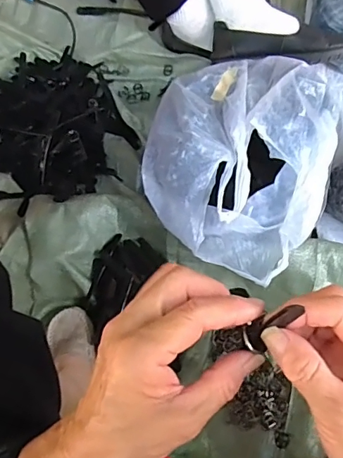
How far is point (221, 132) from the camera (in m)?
0.610
